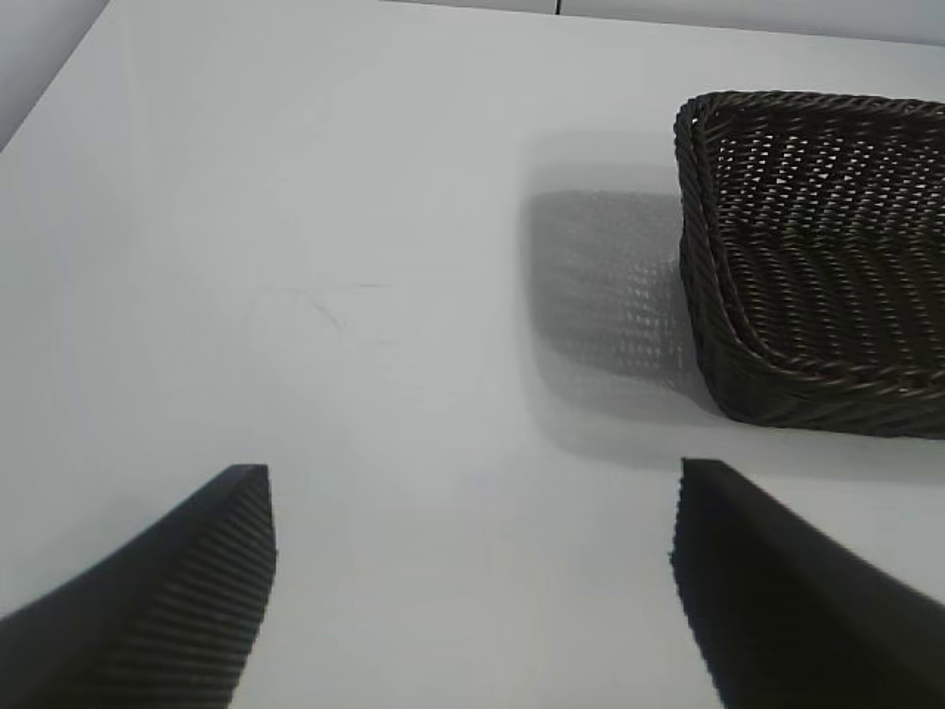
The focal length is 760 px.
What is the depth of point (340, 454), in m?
0.388
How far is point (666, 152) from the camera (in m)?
0.562
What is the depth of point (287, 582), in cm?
34.6
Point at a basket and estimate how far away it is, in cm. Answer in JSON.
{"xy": [812, 247], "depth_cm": 48.8}
